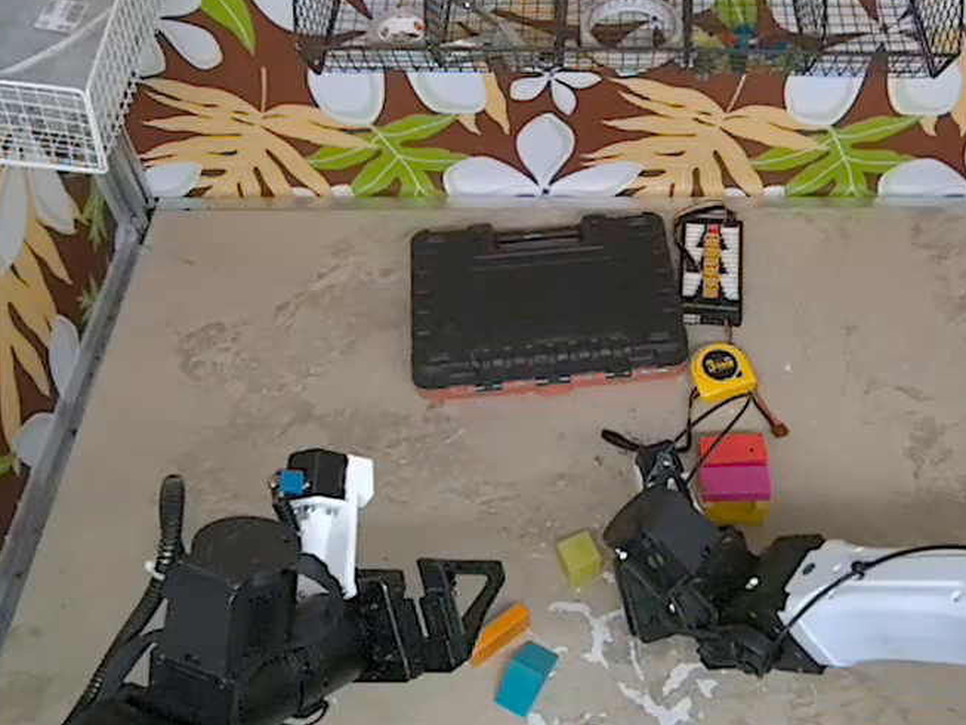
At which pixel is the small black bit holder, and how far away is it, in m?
(709, 240), 1.177 m
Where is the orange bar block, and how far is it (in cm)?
(505, 629), 89.1 cm
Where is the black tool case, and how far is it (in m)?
(592, 305), 1.092 m
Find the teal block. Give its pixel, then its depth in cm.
(527, 672), 87.1 cm
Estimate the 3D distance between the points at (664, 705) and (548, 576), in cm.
14.8
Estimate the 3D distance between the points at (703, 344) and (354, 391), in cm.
35.0
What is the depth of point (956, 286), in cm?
116.3
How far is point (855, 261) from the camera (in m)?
1.183
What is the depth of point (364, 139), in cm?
120.2
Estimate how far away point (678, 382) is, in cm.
106.8
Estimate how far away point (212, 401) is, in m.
1.067
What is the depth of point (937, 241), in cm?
120.4
